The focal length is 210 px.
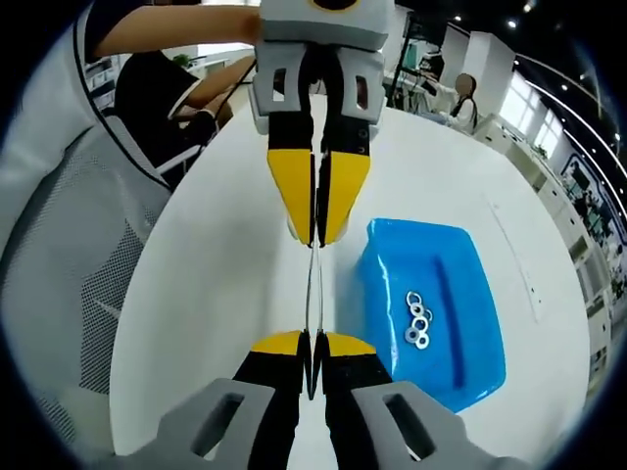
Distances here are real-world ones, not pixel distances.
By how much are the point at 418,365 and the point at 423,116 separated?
2.422 meters

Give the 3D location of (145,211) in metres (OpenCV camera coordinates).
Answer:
(-0.241, -0.040, 0.218)

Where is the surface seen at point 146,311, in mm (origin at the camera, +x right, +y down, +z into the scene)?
(-167, 71, 145)

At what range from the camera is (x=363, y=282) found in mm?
191

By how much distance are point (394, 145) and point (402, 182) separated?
0.470ft

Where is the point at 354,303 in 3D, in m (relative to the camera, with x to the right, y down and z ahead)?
(0.035, 0.058, 0.182)

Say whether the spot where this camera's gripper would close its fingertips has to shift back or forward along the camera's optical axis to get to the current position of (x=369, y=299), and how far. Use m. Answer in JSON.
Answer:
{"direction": "forward", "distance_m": 0.046}

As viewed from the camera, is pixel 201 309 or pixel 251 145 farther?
pixel 251 145

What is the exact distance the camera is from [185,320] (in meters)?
0.150

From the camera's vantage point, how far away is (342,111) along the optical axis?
0.096 m

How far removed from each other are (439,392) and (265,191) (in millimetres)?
302

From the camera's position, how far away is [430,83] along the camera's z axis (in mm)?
1530

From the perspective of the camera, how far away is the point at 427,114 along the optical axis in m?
1.831

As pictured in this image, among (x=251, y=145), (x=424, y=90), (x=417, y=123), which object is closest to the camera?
(x=251, y=145)

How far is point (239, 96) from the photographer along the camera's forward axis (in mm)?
2629

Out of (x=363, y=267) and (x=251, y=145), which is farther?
(x=251, y=145)

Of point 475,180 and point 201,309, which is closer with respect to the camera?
point 201,309

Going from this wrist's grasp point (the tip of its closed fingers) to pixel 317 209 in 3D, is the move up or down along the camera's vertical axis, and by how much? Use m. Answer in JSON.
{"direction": "up", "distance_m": 0.078}

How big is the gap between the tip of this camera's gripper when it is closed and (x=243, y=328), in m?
0.073

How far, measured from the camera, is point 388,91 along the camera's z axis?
1.560 m

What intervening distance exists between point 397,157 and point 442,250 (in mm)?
232

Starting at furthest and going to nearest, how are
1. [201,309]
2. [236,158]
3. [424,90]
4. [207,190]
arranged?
[424,90], [236,158], [207,190], [201,309]

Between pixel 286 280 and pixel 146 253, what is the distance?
172 millimetres

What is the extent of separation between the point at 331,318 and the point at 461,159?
55.2cm

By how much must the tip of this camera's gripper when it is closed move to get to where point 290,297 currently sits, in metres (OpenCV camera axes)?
(-0.027, -0.011, 0.054)

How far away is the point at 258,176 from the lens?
27.6 centimetres

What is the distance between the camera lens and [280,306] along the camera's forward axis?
17.3 cm
